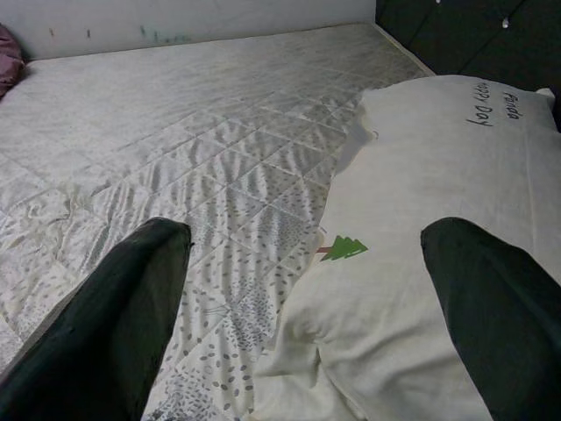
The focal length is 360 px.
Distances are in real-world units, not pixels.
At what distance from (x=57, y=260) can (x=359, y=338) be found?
486 mm

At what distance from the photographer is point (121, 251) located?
0.073m

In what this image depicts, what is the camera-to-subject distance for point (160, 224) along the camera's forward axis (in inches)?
3.44

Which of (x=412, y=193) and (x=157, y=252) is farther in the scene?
(x=412, y=193)

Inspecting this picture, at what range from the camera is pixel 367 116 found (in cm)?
59.1

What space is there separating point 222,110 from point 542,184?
0.696 m

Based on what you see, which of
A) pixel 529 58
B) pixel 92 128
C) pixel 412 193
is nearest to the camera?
pixel 412 193

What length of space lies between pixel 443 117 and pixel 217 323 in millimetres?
403

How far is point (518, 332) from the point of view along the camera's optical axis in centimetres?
6.7

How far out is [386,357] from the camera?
310mm

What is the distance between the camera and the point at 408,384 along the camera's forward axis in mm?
300

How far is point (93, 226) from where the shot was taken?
2.027 feet

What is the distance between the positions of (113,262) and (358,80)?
3.254ft

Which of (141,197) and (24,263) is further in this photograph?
(141,197)

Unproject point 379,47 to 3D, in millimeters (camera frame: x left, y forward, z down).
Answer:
(-308, 1120, -498)

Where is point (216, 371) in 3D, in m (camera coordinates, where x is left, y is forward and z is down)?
(0.074, 0.419, 0.190)

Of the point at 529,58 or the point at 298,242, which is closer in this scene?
the point at 298,242

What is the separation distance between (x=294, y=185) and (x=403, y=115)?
0.739ft

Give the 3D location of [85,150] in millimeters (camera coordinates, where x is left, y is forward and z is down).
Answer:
(435, 804, -128)

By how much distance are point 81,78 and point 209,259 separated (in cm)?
90.7

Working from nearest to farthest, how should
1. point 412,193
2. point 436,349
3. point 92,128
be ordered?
point 436,349 < point 412,193 < point 92,128

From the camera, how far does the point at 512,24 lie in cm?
68.1

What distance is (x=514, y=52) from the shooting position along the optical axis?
686 mm
